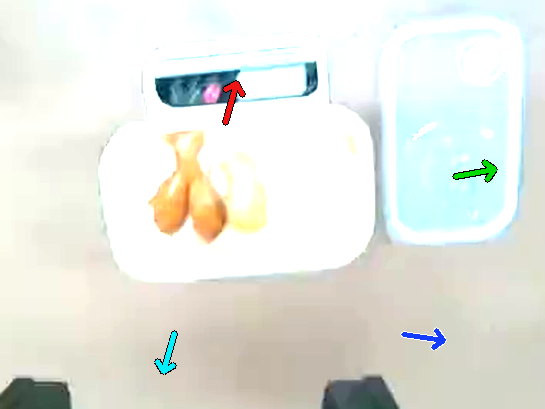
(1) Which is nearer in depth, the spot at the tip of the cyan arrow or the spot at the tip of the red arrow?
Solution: The spot at the tip of the red arrow.
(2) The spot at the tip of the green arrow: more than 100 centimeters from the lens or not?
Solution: No.
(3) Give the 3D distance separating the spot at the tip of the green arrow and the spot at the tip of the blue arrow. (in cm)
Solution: 17.1 centimeters.
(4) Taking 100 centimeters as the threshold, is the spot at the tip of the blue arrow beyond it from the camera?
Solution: No.
